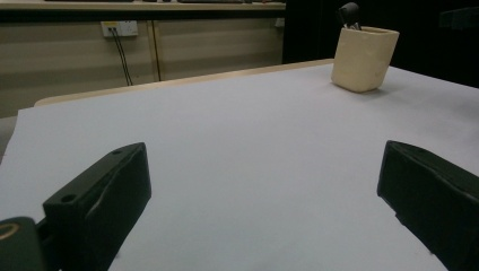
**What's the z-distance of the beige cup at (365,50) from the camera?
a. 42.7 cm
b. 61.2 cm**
a. 42.7 cm

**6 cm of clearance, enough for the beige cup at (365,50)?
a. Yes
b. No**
b. No

